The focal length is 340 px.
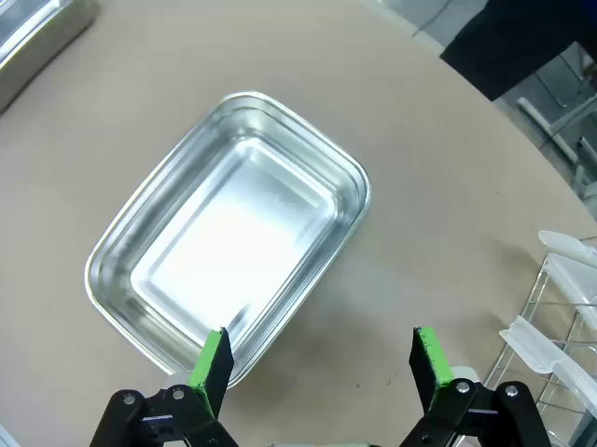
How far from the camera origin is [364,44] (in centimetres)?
30.6

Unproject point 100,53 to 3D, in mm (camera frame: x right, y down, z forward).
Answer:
(-205, -185, 273)

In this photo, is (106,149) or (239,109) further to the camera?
(106,149)

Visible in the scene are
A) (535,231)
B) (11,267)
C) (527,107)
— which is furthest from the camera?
(527,107)

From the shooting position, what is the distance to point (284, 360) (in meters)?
0.248

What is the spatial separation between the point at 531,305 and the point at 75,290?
423mm

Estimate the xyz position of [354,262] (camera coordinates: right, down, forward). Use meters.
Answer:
(0.044, 0.024, 0.266)

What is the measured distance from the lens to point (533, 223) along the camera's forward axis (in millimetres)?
295

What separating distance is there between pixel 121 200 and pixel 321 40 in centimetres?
24.1

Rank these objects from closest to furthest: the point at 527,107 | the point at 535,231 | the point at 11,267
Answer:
the point at 11,267 → the point at 535,231 → the point at 527,107

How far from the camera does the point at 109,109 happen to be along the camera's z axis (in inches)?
10.42

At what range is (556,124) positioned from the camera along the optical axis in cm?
133.1

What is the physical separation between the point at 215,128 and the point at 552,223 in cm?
35.2

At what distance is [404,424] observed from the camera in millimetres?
248

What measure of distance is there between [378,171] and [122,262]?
0.222 meters

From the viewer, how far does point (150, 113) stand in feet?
0.880

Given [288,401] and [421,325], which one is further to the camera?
[421,325]

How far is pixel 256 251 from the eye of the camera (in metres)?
0.257

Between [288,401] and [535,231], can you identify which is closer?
[288,401]

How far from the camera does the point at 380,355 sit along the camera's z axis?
0.256 metres

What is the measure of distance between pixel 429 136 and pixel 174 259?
0.821 feet

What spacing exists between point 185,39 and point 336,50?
151 millimetres

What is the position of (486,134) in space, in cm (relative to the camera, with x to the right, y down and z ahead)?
(19.6, -10.2, 30.5)
